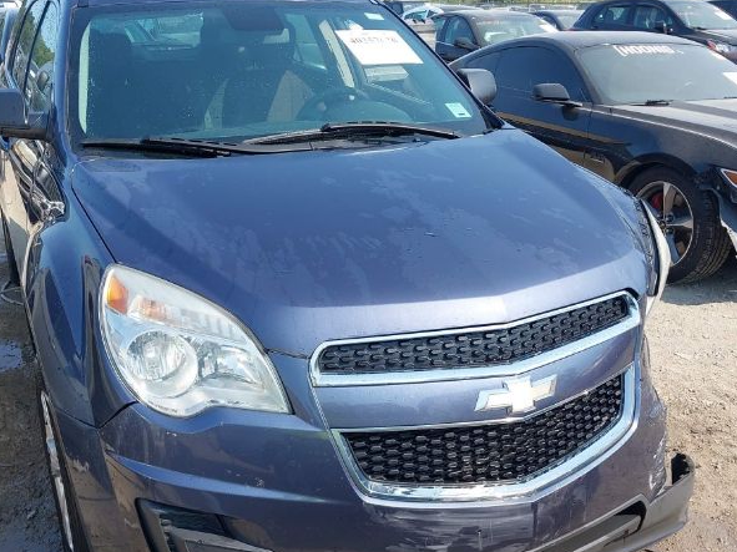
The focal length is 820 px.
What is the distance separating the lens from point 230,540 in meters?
1.90

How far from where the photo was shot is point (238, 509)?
6.14 ft

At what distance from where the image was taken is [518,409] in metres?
1.96

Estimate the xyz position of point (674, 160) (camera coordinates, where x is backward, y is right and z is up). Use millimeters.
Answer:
(-5251, 1928, 730)

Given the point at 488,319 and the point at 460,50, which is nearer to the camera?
the point at 488,319

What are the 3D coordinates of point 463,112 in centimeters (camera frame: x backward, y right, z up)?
(-334, 38, 66)

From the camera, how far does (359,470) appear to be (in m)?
1.90

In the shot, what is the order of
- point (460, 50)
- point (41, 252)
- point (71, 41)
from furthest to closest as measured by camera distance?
point (460, 50) > point (71, 41) > point (41, 252)

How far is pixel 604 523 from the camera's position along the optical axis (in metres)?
2.20

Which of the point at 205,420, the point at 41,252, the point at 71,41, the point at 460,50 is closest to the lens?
the point at 205,420

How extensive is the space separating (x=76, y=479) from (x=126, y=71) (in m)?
1.56

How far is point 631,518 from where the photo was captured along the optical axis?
226 centimetres

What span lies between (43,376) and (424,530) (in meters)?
1.20

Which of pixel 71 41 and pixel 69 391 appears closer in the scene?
pixel 69 391

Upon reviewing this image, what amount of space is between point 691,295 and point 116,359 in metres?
4.16

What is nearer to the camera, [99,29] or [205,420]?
[205,420]

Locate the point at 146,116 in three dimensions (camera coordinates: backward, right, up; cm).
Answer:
(-287, -78, 56)

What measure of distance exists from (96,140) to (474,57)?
17.5 feet

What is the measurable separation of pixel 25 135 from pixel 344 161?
3.91 ft

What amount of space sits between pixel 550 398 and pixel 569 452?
188mm

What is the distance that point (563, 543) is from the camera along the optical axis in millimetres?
2104

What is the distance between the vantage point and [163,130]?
2.84 m

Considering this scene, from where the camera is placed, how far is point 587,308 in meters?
2.17
